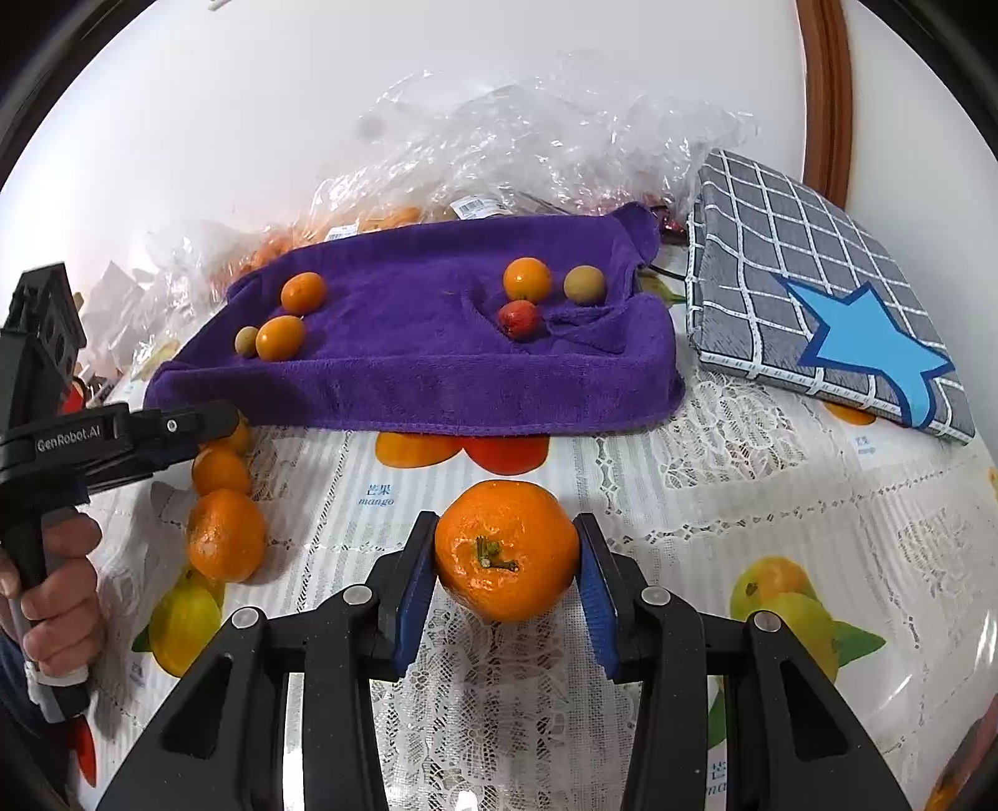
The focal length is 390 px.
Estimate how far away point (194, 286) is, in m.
0.331
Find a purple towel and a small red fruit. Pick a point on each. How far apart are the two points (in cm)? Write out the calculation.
Purple towel: at (386, 336), depth ≈ 23.9 cm
Small red fruit: at (518, 319), depth ≈ 20.6 cm
Gap across the image ≈ 8.5 cm
Depth gap = 23.9 - 20.6 = 3.3 cm
Distance = √(gap across the image² + depth gap²) = √(8.5² + 3.3²) = 9.1 cm
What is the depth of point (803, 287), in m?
0.209
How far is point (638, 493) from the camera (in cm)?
14.7
